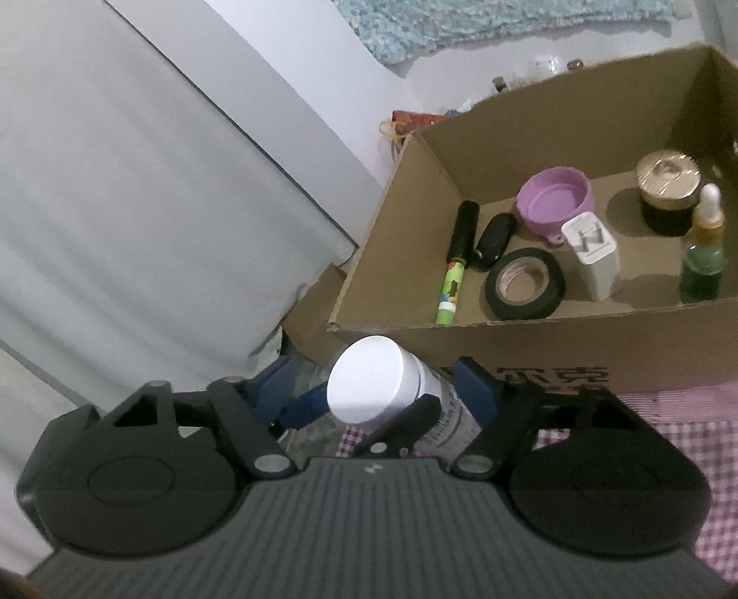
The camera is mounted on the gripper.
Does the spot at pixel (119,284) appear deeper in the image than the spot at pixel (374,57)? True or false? false
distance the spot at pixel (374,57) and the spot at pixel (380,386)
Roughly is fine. 1434 millimeters
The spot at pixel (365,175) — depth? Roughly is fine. 1082 millimeters
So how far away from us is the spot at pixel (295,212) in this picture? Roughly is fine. 1262 millimeters
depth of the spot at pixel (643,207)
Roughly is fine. 218 millimeters
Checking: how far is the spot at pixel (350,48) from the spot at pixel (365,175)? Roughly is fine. 553 millimeters
